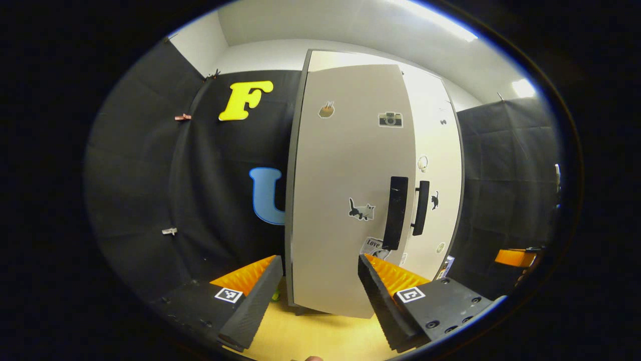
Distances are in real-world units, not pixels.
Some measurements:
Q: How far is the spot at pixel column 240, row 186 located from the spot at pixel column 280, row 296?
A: distance from the spot at pixel column 240, row 186 to the spot at pixel column 280, row 296 is roughly 0.623 m
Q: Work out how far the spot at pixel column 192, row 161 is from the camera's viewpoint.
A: The spot at pixel column 192, row 161 lies at roughly 0.662 m from the camera.
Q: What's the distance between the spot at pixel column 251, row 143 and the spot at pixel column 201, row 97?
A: In the real scene, the spot at pixel column 251, row 143 and the spot at pixel column 201, row 97 are separated by 0.591 m, point to point.
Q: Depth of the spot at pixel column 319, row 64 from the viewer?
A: The depth of the spot at pixel column 319, row 64 is 0.365 m.
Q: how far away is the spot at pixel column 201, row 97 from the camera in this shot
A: In camera coordinates, the spot at pixel column 201, row 97 has a depth of 0.679 m.
